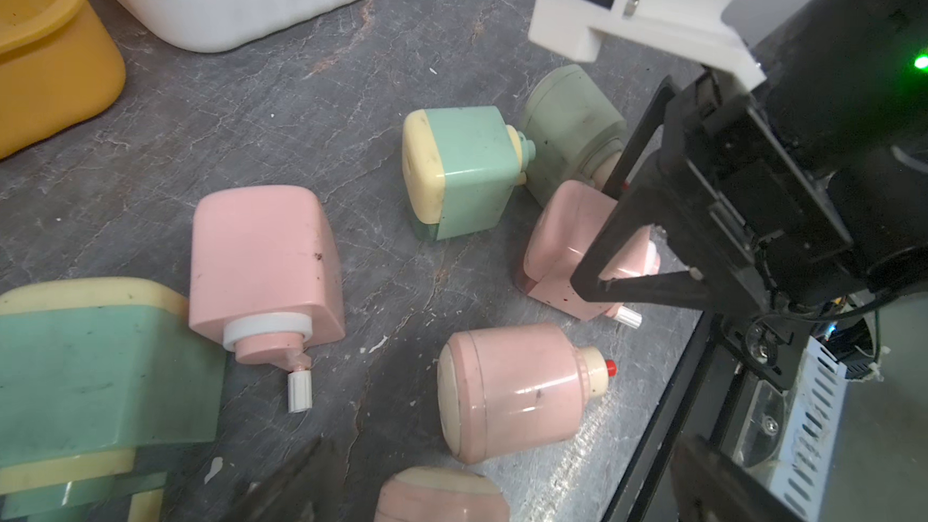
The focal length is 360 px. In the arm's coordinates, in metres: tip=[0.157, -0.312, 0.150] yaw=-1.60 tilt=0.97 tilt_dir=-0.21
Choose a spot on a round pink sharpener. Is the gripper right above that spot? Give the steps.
Round pink sharpener: pixel (438, 519)
Spot straight below the gripper: (464, 450)
Offset right in the image ≈ -0.010 m
Offset up in the image ≈ -0.020 m
Image right, in the arm's axes = (cos(yaw), sin(yaw)) = (cos(-1.60), sin(-1.60)) = (-0.029, -1.000)
Image up, in the arm's axes = (-sin(yaw), cos(yaw)) = (1.000, -0.029)
Move = offset right × image right + offset up × image up = -0.010 × (-0.029, -1.000) + (-0.020) × (1.000, -0.029) = (-0.020, 0.011) m
New position = tip + move = (0.157, -0.312) + (-0.020, 0.011) = (0.137, -0.301) m
Length of the move = √((-0.020)² + 0.011²) = 0.023 m
Lined up (within 0.02 m)? 0.023 ≥ 0.02, so no
